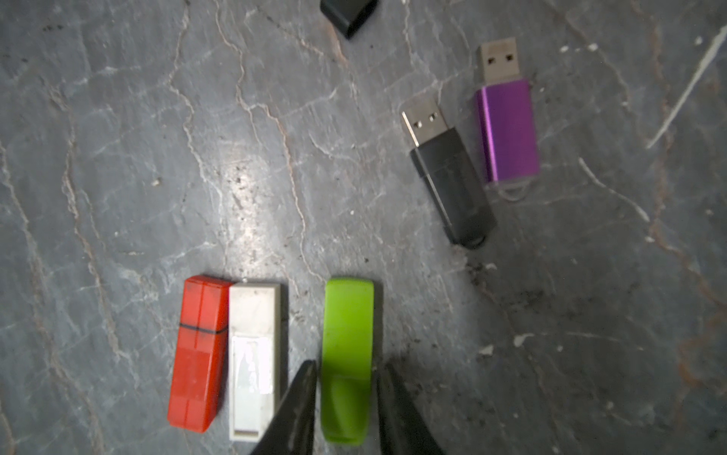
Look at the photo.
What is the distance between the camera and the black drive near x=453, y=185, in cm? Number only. 9.0
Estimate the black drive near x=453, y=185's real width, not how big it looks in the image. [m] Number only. 0.017
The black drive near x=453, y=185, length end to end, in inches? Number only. 2.1
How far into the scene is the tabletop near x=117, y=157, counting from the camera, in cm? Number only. 10.5
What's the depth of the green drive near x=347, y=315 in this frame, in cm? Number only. 9.1
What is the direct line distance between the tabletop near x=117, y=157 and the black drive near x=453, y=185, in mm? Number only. 133
